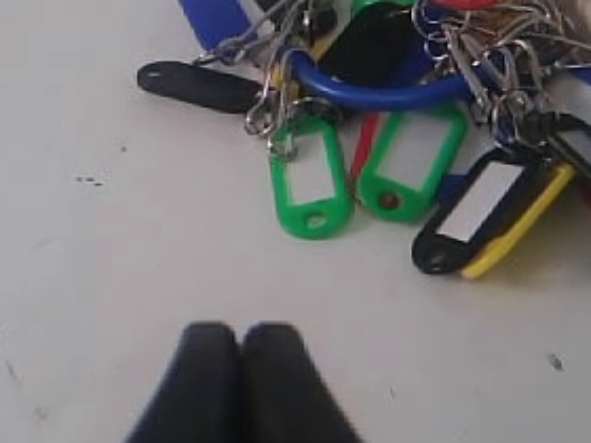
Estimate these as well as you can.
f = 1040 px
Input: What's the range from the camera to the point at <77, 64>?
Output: Approx. 36.2 cm.
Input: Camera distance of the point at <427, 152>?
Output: Approx. 31.4 cm.
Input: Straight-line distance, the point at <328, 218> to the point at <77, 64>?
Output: Approx. 11.9 cm.
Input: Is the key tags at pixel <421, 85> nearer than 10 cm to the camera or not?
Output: No.
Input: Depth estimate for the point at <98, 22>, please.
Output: Approx. 37.7 cm.
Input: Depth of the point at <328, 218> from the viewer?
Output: Approx. 30.2 cm.
